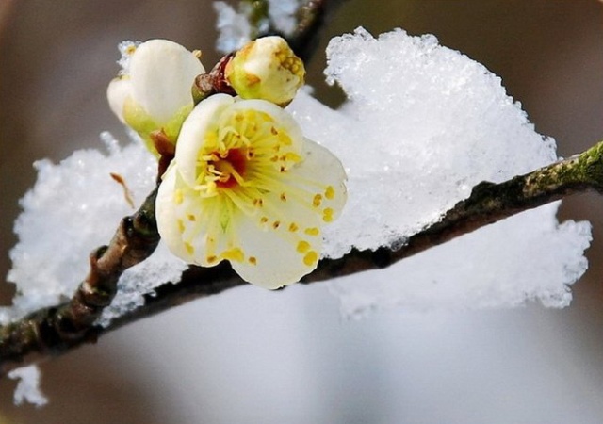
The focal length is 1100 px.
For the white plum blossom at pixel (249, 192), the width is 1 in.
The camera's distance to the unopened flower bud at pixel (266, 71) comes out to 5 in.
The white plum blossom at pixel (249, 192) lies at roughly 5 in from the camera.
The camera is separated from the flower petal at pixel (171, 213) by 5 in.
